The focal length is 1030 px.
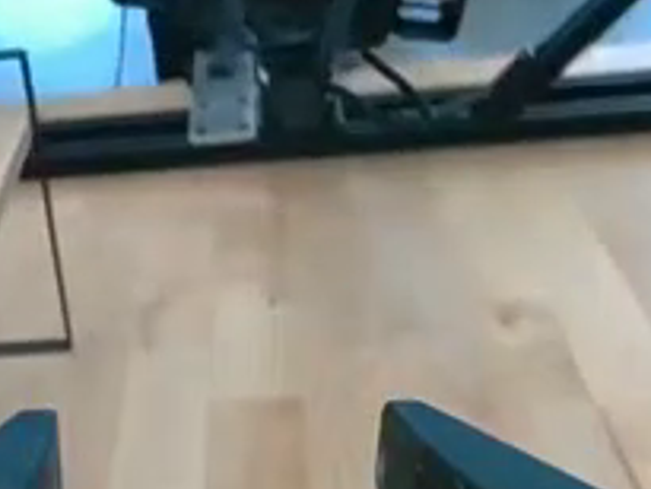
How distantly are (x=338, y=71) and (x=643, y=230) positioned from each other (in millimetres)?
270

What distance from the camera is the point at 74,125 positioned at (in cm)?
81.7

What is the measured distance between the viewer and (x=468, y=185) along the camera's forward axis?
2.427ft

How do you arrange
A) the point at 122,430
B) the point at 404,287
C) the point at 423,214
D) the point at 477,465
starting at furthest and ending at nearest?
the point at 423,214 > the point at 404,287 > the point at 122,430 > the point at 477,465

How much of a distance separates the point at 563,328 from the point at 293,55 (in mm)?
291

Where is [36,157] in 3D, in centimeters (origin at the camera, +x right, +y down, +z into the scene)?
(-22.3, -6.8, 76.9)

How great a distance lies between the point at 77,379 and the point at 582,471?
260 millimetres

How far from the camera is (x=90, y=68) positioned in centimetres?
99.3

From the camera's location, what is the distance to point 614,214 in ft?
2.287

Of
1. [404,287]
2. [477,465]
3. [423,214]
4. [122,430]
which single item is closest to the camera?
[477,465]

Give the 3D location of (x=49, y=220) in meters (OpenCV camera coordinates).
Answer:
(-0.194, -0.017, 0.702)

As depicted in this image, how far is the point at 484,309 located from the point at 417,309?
1.43 inches

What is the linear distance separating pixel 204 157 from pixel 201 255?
0.452 feet

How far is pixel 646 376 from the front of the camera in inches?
21.77

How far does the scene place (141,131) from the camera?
2.643ft

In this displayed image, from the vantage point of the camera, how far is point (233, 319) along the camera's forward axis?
23.83 inches

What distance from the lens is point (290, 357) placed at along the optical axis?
1.870 ft

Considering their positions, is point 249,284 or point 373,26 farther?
point 249,284

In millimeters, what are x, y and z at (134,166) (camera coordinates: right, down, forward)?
(-148, -60, 782)

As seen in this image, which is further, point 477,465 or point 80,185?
point 80,185

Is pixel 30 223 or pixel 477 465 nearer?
pixel 477 465

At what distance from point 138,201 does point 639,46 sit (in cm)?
42.9

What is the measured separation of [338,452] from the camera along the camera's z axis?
0.505 m
